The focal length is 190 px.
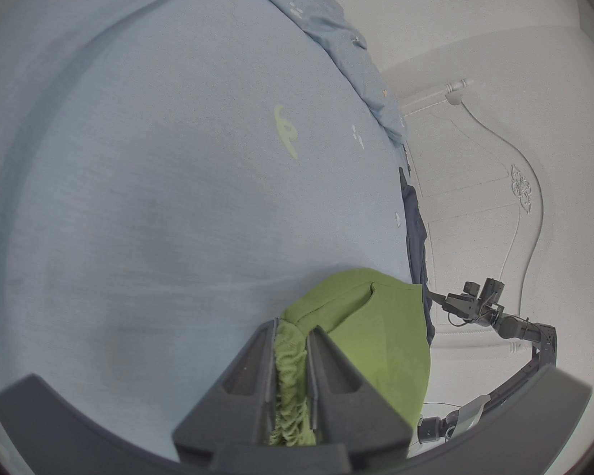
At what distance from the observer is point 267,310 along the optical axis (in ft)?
0.324

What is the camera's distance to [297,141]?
0.145m

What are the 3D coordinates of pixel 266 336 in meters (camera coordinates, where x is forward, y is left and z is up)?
(0.078, 0.013, -0.045)

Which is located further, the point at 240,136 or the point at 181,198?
the point at 240,136

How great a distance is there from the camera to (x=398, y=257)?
35.4cm

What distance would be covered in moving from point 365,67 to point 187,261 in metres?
0.596

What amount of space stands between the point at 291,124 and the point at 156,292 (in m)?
0.151

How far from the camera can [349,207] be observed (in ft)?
0.657

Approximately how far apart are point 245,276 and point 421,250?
0.822 metres

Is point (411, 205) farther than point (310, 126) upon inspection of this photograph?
Yes

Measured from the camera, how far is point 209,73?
86 mm

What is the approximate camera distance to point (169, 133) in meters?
0.068

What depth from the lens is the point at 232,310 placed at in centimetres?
8.3

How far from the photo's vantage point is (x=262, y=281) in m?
0.099

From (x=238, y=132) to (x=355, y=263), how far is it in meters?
0.160

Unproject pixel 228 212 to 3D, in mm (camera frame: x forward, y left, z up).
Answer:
(90, 34, 12)

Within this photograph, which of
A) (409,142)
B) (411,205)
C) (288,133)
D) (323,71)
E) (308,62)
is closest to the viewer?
(288,133)

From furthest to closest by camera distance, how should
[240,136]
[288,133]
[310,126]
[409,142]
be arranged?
[409,142] > [310,126] > [288,133] > [240,136]

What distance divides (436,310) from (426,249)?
0.299 metres

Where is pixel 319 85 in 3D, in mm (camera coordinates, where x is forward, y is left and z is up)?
(211, -33, 210)

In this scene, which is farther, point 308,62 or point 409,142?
point 409,142

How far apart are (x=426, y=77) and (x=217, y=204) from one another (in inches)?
63.81

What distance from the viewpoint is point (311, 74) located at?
198 mm
